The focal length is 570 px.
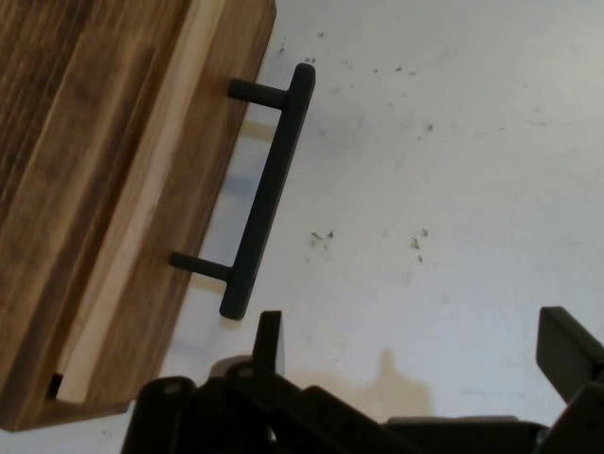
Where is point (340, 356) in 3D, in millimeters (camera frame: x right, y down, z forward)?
(28, 94, 413)

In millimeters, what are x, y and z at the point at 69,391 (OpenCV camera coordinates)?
(-123, 88, 307)

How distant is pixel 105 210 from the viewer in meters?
0.324

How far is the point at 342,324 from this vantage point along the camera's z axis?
1.374 feet

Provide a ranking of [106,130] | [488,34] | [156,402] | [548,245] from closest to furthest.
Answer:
[156,402] → [106,130] → [548,245] → [488,34]

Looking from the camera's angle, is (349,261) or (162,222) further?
(349,261)

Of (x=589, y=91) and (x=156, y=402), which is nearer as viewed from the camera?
(x=156, y=402)

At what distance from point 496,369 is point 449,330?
0.040m

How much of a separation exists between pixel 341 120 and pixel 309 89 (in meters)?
0.070

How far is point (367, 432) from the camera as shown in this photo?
0.322 feet

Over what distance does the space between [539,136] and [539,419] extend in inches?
8.08

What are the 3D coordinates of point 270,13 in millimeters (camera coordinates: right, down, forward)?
(-26, -173, 468)

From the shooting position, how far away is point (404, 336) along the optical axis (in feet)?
1.351

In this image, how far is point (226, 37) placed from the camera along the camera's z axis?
37.5cm

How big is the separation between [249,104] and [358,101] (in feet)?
0.292

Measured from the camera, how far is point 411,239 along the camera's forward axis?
16.89 inches

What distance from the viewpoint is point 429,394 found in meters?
0.400

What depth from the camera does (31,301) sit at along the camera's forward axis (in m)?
0.305

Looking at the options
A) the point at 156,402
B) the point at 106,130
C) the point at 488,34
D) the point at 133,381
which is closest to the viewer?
the point at 156,402

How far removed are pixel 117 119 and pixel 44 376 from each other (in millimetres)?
145

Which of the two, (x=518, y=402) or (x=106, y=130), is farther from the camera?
(x=518, y=402)

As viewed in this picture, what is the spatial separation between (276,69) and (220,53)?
4.43 inches

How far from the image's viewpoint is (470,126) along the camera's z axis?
1.466 ft
